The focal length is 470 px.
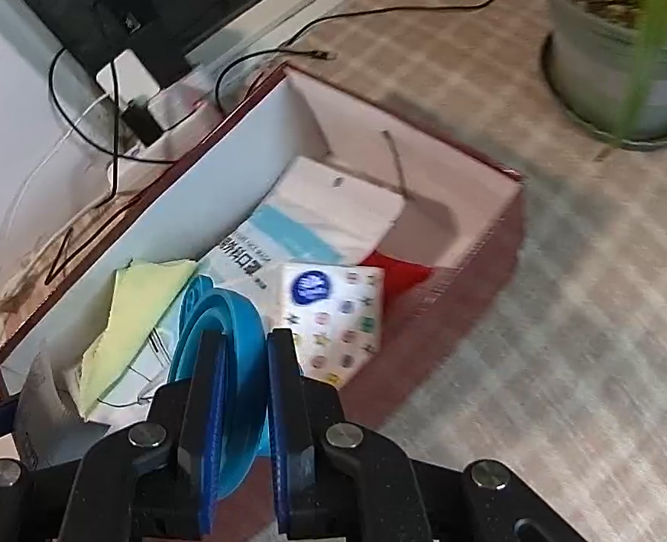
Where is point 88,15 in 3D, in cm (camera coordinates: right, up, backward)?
(-23.0, 24.7, -36.3)

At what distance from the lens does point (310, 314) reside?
0.754 ft

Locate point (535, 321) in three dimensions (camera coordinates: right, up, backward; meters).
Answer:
(0.129, -0.034, -0.281)

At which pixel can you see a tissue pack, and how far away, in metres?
(335,310), 0.233 metres

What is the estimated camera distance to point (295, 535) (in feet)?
0.231

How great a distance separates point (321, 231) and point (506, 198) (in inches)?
4.46

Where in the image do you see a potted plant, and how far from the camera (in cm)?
(633,49), 22.0 cm

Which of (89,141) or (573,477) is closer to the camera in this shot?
(573,477)

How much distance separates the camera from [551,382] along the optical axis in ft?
0.858

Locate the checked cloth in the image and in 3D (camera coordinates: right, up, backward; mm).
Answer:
[624, 342], at (185, -48, -255)

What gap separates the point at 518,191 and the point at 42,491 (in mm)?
214

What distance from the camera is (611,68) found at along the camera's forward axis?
0.249 meters

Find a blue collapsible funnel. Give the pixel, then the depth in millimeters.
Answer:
(248, 366), 112 millimeters

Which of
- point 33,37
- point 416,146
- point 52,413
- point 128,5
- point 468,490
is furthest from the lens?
point 128,5

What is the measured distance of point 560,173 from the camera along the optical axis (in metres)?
0.316

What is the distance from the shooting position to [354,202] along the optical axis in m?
0.291

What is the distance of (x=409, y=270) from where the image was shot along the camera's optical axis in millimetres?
284

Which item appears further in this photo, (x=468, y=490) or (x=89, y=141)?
(x=89, y=141)

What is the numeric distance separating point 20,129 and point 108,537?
0.426m

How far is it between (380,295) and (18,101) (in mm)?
353

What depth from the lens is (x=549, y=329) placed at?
0.904 ft
